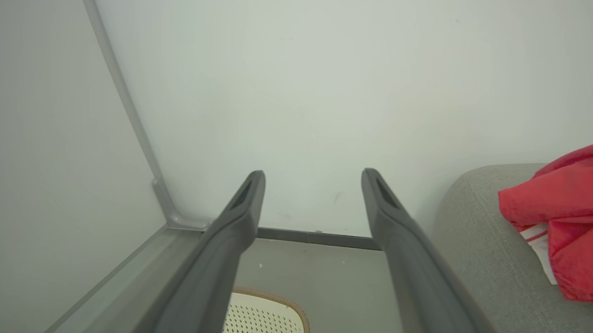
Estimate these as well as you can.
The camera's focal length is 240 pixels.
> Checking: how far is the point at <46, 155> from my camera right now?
Relative to the camera, the point at <46, 155> sits at a depth of 54cm.
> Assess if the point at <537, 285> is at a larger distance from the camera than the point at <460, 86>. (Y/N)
N
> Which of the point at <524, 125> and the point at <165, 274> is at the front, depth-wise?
Out of the point at <524, 125> and the point at <165, 274>, closest to the camera is the point at <524, 125>.
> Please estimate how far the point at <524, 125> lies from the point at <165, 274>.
Going straight from the point at <524, 125> to the point at <165, 274> covers 99cm.
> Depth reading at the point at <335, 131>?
From the lens, the point at <335, 131> is about 59cm away.
